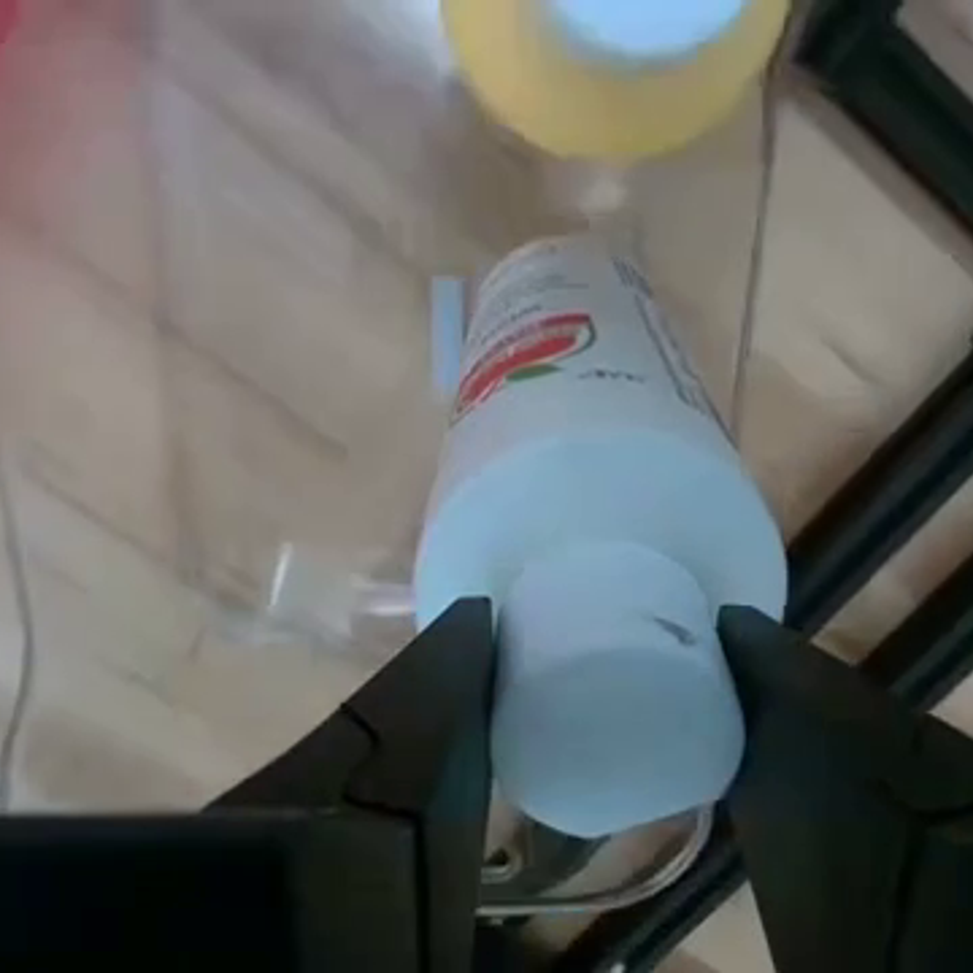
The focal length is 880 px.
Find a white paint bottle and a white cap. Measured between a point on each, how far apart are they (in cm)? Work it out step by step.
White paint bottle: at (598, 517), depth ≈ 10.9 cm
White cap: at (617, 741), depth ≈ 9.0 cm
Difference across the image ≈ 2.2 cm
Depth difference = 10.9 - 9.0 = 1.9 cm
Total distance = sqrt(difference across the image^2 + depth difference^2) = sqrt(2.2^2 + 1.9^2) = 2.9 cm
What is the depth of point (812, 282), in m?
0.279
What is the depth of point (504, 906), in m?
0.343
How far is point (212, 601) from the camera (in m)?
0.308
